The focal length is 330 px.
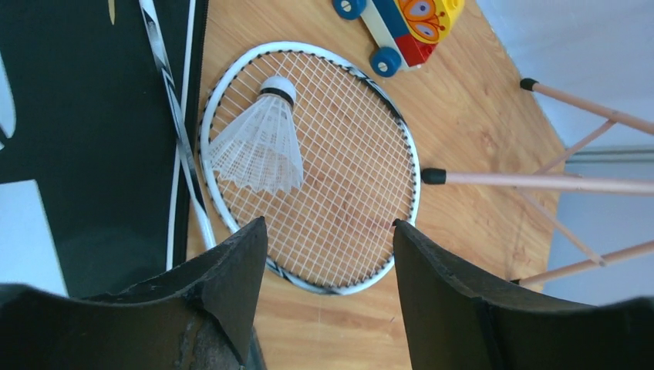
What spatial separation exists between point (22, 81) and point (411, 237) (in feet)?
0.63

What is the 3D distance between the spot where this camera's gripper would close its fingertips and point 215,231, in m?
0.11

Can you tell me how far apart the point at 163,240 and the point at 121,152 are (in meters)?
0.06

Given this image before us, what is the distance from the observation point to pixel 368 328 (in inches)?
13.33

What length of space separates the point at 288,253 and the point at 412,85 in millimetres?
232

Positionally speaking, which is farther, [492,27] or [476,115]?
[492,27]

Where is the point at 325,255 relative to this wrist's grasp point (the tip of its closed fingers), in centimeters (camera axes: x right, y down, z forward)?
(-0.5, 4.2, 14.5)

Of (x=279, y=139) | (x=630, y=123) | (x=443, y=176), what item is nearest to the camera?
(x=279, y=139)

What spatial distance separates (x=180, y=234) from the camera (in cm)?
20.4

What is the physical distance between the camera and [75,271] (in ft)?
0.55

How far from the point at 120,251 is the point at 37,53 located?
0.10 meters

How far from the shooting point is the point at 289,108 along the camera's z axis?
0.23 metres

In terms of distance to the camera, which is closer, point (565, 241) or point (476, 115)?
point (476, 115)

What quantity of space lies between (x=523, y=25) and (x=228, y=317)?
22.92 inches

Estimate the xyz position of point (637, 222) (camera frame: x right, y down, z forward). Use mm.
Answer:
(624, 70, 676)

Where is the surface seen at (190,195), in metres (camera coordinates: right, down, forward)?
(-0.090, 0.005, 0.210)

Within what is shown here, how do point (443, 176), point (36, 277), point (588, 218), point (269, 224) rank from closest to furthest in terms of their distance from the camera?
point (36, 277), point (269, 224), point (443, 176), point (588, 218)

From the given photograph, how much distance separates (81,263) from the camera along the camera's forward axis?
0.17 meters

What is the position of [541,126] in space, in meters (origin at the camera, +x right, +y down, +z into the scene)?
(0.398, -0.119, 0.632)

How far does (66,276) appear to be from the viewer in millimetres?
164

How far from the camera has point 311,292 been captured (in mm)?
283

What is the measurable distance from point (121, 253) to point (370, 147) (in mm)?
223

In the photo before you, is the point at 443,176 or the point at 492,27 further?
the point at 492,27

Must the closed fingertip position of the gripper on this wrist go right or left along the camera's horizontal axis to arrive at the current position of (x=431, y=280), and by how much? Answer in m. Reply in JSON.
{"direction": "right", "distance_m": 0.031}

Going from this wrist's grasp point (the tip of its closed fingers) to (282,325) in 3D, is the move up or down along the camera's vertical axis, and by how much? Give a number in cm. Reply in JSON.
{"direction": "down", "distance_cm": 9.5}

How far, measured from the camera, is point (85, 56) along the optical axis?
170 mm

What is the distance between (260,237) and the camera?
0.14m
